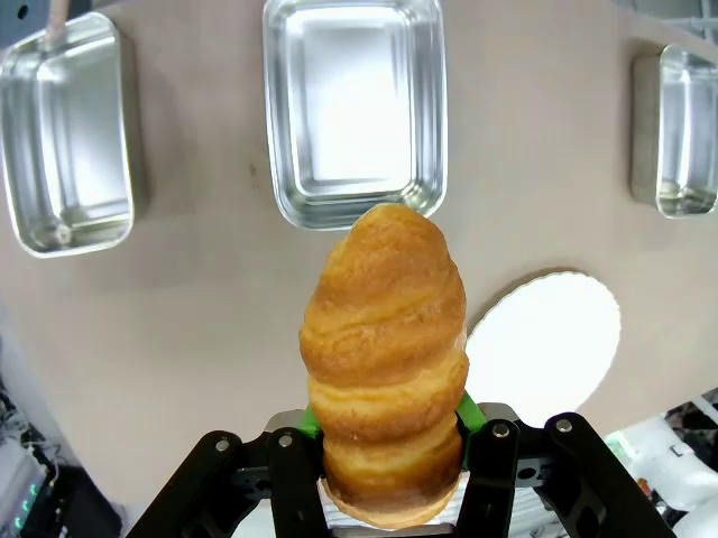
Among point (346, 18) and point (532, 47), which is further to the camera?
point (532, 47)

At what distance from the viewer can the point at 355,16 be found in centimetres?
28.5

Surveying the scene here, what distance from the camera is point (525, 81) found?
1.064 feet

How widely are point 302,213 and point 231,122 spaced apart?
3.93 inches

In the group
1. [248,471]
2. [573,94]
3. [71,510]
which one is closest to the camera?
[248,471]

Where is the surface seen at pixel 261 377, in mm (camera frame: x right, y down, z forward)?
(-100, 105, 403)

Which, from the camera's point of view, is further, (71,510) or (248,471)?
(71,510)

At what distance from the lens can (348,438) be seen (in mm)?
103

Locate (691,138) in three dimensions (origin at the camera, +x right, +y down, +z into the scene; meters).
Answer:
(0.408, -0.168, 0.358)

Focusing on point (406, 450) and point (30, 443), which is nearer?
point (406, 450)

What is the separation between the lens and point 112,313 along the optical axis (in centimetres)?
35.6

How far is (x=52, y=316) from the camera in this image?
0.347 metres

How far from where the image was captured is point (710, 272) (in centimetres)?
44.7

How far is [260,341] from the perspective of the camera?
1.272 ft

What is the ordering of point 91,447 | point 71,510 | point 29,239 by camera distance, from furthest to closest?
1. point 71,510
2. point 91,447
3. point 29,239

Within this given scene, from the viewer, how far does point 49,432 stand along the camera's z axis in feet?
4.640

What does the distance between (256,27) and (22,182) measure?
246 mm

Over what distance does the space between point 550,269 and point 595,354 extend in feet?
0.480

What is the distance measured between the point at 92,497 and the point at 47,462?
1.071 ft

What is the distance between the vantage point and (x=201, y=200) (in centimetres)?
32.9

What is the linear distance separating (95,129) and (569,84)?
443mm

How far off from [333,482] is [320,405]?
0.026 metres

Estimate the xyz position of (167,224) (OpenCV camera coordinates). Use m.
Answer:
(-0.170, -0.045, 0.333)
